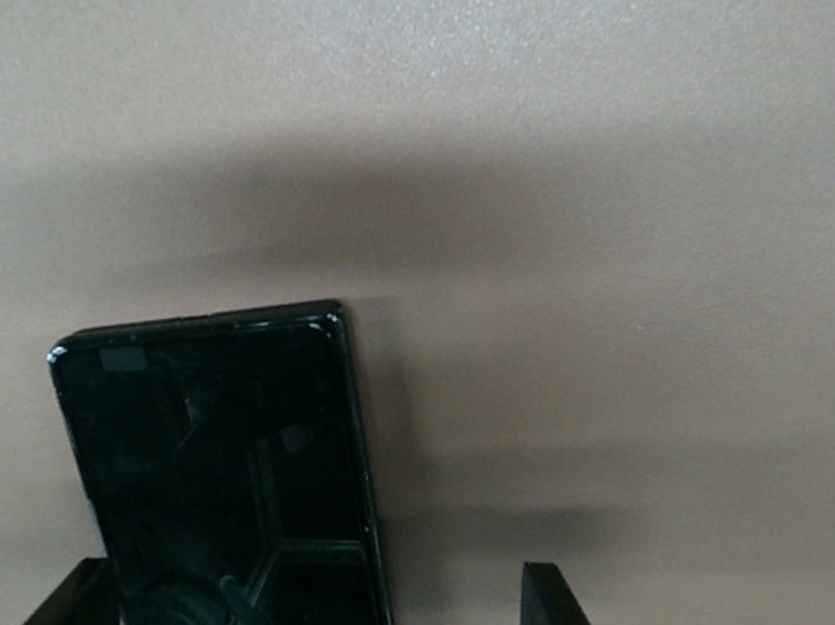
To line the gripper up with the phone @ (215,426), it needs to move 0.9 inches left.
